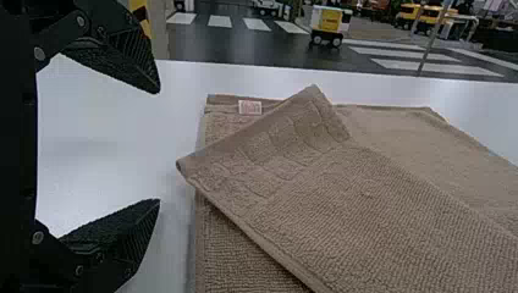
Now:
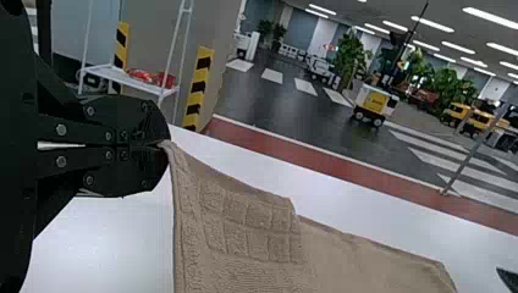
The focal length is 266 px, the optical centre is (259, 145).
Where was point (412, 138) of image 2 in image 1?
[372, 49]
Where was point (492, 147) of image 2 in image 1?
[445, 39]
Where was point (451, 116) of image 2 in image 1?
[404, 19]
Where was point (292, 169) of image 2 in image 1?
[264, 70]
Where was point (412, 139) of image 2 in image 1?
[372, 50]
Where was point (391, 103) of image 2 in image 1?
[345, 18]
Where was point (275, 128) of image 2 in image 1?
hidden
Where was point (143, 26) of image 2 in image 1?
out of view
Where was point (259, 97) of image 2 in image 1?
[212, 46]
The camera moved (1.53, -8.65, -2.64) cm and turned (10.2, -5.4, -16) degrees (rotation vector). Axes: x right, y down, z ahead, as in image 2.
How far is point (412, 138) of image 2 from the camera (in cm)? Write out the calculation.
Same point in image 1: (372, 49)
Lens distortion: small
With the camera's turn undone = (372, 49) rotated by (-10.2, 5.4, 16) degrees = (414, 134)
Disparity in y = 134 − 138 = -4 px, too small to triangulate
Estimated depth ≈ 529.3 cm
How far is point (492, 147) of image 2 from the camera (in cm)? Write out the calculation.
Same point in image 1: (445, 39)
Lens distortion: small
With the camera's turn undone = (445, 39) rotated by (-10.2, 5.4, 16) degrees = (494, 144)
Disparity in y = 144 − 147 = -3 px, too small to triangulate
Estimated depth ≈ 660.1 cm
